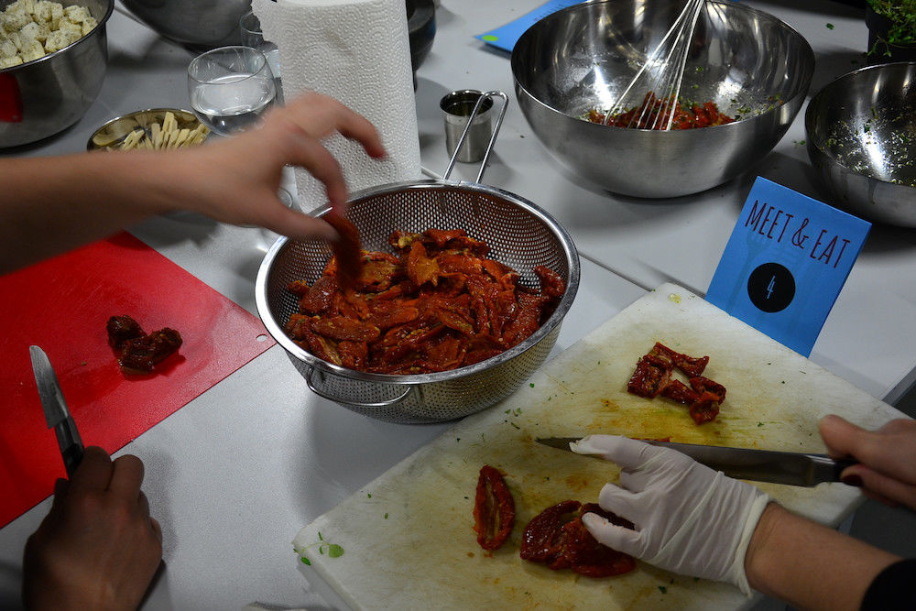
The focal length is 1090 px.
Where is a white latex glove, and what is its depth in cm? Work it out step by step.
Position in the image: (674, 510)
Edges: (570, 446), (746, 550)
Apparent size = sqrt((746 - 570)**2 + (550 - 446)**2) = 204 px
Physical size ~ 13.2 cm
Depth = focal length * physical size / apparent size = 1090 * 13.2 / 204 = 70.5 cm
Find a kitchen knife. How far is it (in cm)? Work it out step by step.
Position in the image: (746, 462)
Edges: (535, 440), (851, 464)
Apparent size = sqrt((851 - 535)**2 + (464 - 440)**2) = 317 px
Physical size ~ 20.8 cm
Depth = focal length * physical size / apparent size = 1090 * 20.8 / 317 = 71.5 cm
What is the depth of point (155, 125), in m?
1.044
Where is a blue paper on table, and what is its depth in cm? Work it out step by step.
Position in the image: (787, 264)
Edges: (759, 330), (811, 198)
Apparent size = sqrt((811 - 759)**2 + (330 - 198)**2) = 142 px
Physical size ~ 10.9 cm
Depth = focal length * physical size / apparent size = 1090 * 10.9 / 142 = 83.7 cm
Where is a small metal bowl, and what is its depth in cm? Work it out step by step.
Position in the image: (136, 123)
Edges: (86, 143), (192, 113)
Apparent size = sqrt((192 - 86)**2 + (143 - 113)**2) = 110 px
Physical size ~ 10.7 cm
Depth = focal length * physical size / apparent size = 1090 * 10.7 / 110 = 106.0 cm
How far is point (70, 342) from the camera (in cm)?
90.3
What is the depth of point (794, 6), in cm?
129.8
